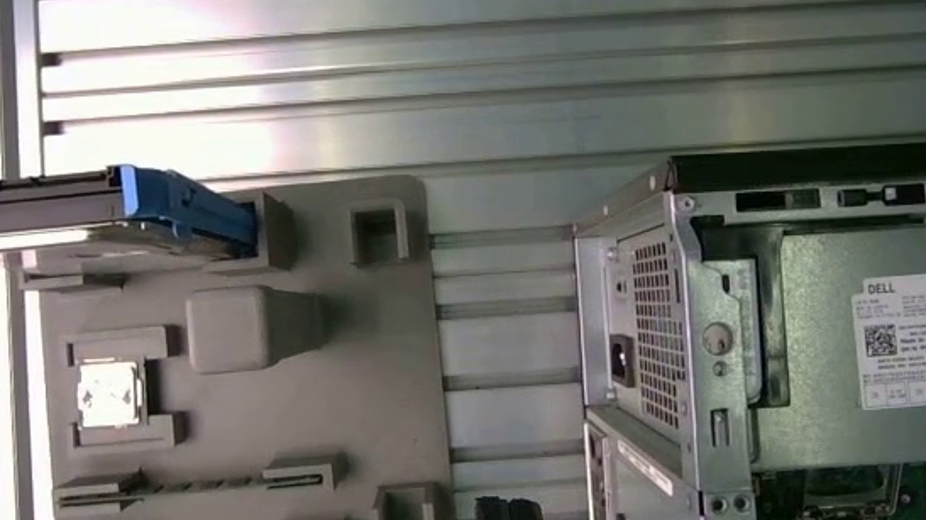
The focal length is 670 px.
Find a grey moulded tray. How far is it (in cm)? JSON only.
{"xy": [246, 407], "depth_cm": 36.5}
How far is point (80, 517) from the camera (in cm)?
36.3
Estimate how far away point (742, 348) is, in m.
0.201
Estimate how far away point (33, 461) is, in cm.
37.0
